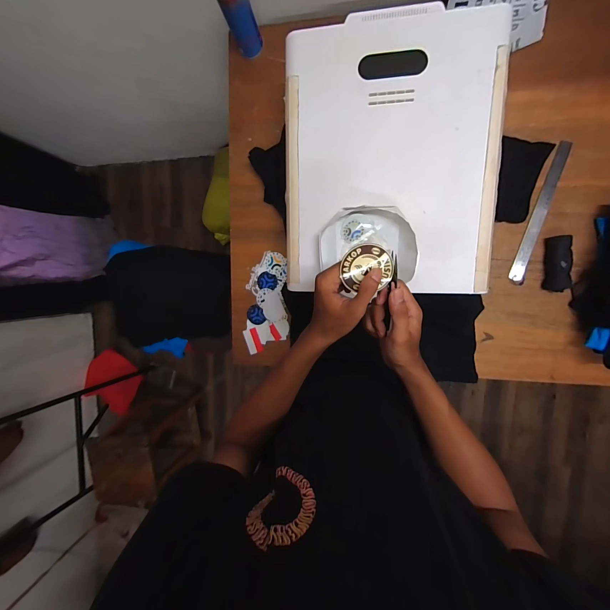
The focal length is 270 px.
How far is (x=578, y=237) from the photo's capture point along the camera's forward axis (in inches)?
24.37

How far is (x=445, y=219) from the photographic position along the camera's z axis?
51.5cm

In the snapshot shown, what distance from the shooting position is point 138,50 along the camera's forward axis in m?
1.213

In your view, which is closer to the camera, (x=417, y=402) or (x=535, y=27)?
(x=417, y=402)

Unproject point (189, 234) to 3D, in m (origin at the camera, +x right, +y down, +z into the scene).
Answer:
(-0.728, -0.442, 1.689)

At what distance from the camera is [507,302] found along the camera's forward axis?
0.672 m

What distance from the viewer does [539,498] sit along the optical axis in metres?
1.473

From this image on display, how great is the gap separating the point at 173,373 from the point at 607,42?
2.127 meters

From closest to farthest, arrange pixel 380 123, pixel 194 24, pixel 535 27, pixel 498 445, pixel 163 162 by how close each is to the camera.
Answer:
pixel 380 123 < pixel 535 27 < pixel 194 24 < pixel 498 445 < pixel 163 162

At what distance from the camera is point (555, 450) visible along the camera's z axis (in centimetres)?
145.6

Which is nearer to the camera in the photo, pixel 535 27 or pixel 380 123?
pixel 380 123

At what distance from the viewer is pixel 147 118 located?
57.84 inches

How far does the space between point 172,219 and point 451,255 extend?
5.468 ft

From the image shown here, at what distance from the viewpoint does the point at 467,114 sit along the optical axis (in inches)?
19.21

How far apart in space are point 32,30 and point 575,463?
10.361 feet

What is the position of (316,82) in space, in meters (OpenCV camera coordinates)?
(0.023, -0.433, 0.520)

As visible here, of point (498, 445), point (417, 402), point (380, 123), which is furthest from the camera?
point (498, 445)

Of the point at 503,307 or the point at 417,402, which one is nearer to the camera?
the point at 417,402

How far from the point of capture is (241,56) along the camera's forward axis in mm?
705

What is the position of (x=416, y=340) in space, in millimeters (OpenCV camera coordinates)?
(150, 47, 360)

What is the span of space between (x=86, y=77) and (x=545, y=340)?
2.046 m

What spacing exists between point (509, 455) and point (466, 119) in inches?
68.81

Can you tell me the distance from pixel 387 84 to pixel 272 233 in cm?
40.0
